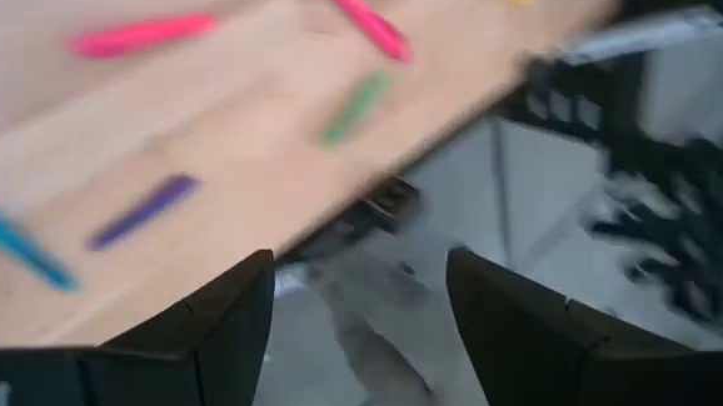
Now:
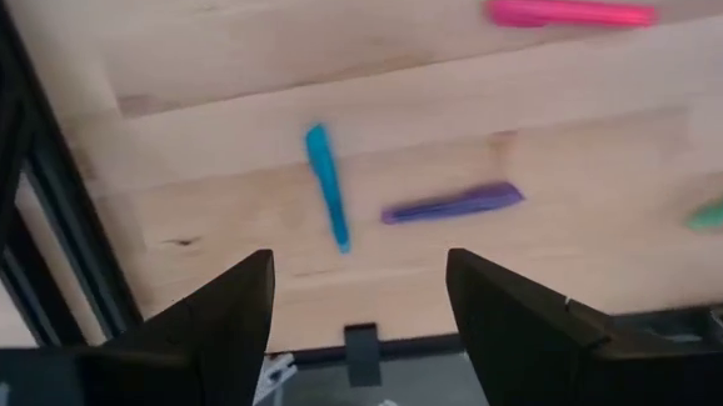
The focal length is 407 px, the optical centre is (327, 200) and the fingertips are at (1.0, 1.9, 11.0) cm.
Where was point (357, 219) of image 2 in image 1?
[67, 257]
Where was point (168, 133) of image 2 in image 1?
out of view
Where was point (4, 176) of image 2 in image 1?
out of view
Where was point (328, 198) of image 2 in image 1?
[27, 253]
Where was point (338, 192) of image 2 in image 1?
[33, 245]
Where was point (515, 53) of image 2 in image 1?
[125, 75]
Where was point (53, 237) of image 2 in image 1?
out of view
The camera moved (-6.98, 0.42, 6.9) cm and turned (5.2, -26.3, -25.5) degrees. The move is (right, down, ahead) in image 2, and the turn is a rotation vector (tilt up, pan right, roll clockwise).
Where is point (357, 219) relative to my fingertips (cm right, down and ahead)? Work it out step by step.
Same point in image 1: (67, 257)
Lens distortion: small
With the camera's turn undone = (67, 257) rotated by (-5.2, 26.3, 25.5) degrees = (270, 220)
Disparity in x = 270 - 357 = -87 px
Pixels from centre = 270 - 327 = -57 px
Depth = (focal length * move right - pixels from centre * move ahead) / disparity = (407 * (-6.98) - (-57) * 6.9) / (-87) = (-2840.86 - (-393.3)) / (-87) = -2447.56 / (-87) = 28.1 cm
Right of the camera = (x - centre x) * depth / focal length = (357 - 327) * 28.1 / 407 = 2.1 cm
Down from the camera = (y - centre y) * depth / focal length = (219 - 200) * 28.1 / 407 = 1.3 cm
From the fingertips = (right, down, depth) - fingertips = (2.1, 1.3, 28.1) - (1.0, 1.9, 11.0) = (1.1, -0.6, 17.1) cm
Between the fingers? no
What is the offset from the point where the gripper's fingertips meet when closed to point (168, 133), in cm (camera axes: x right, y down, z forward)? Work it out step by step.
Same point in image 1: out of view, so can't triangulate
Depth by eye ≈ 25.7 cm
Right of the camera = (x - centre x) * depth / focal length = (168 - 327) * 25.7 / 407 = -10.0 cm
Down from the camera = (y - centre y) * depth / focal length = (133 - 200) * 25.7 / 407 = -4.2 cm
From the fingertips = (right, down, depth) - fingertips = (-10.0, -4.2, 25.7) - (1.0, 1.9, 11.0) = (-11.0, -6.1, 14.7) cm
Between the fingers? no
